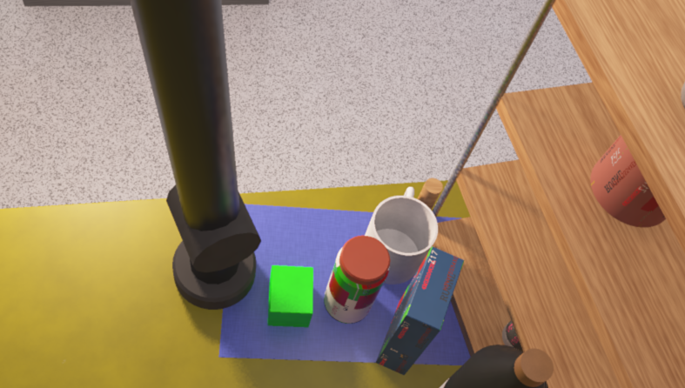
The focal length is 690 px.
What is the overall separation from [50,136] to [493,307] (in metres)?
1.586

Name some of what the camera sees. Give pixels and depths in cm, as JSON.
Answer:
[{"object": "box", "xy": [420, 311], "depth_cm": 75.6}, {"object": "jar", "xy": [356, 278], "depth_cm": 80.2}, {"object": "mug", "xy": [404, 234], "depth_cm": 100.1}]

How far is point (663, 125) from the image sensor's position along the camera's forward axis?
1.800 feet

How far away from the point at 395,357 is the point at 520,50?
40.5 cm

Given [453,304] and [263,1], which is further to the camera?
[263,1]

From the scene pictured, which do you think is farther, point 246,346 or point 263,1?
point 263,1

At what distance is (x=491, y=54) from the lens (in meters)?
2.503

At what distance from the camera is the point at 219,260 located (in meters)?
0.794

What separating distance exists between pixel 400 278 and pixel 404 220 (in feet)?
0.275

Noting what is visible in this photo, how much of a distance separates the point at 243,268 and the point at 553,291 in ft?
1.279

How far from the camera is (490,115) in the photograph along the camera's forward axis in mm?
768

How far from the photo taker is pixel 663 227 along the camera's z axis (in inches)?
26.98

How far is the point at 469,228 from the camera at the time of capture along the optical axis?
3.303ft

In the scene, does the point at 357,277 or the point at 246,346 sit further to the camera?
the point at 246,346

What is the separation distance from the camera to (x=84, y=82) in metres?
2.179

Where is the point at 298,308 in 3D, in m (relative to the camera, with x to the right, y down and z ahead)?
(-0.056, 0.144, 0.869)

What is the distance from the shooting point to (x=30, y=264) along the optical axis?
2.956 feet

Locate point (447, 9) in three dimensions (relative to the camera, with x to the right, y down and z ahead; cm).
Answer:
(39.5, -69.4, 258.9)
